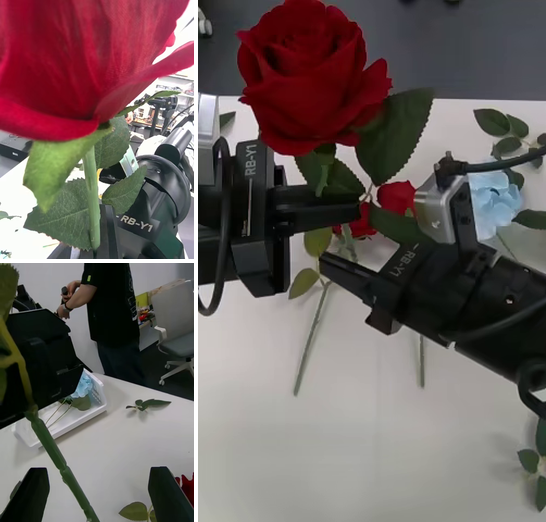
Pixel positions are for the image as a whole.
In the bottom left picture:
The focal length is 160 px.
Q: What distance is there between the surface at 145,332 and the surface at 90,488? No need to be exact. Answer in a sentence.
A: The surface at 145,332 and the surface at 90,488 are 2.88 m apart.
Q: camera to the surface at 145,332 longer than camera to the blue flower at 83,384? Reply YES or NO.
A: YES.
Q: The surface at 90,488 closer than 0.92 m to the lens? Reply YES or NO.
A: YES.
